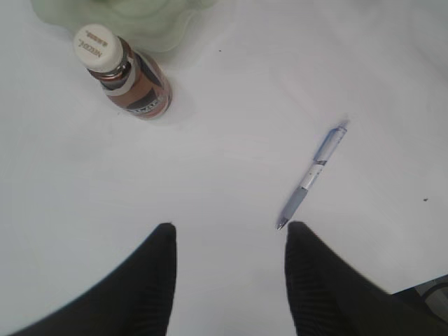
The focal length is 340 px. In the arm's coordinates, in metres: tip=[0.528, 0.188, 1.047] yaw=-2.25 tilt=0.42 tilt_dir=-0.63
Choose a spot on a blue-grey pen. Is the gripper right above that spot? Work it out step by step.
Blue-grey pen: at (337, 133)
Spot straight below the gripper: (232, 197)
Error right in the image: about 0.118 m
Error up in the image: about 0.076 m
Image right, in the arm's axes = (cos(yaw), sin(yaw)) = (cos(-2.25), sin(-2.25)) = (-0.628, -0.778)
Image up, in the arm's axes = (-sin(yaw), cos(yaw)) = (0.778, -0.628)
Move = error right * image right + error up * image up = 0.118 * (-0.628, -0.778) + 0.076 * (0.778, -0.628) = (-0.015, -0.140) m
New position = tip + move = (0.528, 0.188) + (-0.015, -0.140) = (0.513, 0.048) m
Length of the move = sqrt((-0.015)^2 + (-0.140)^2) = 0.141 m
Lined up (within 0.02 m)? 0.141 >= 0.02, so no
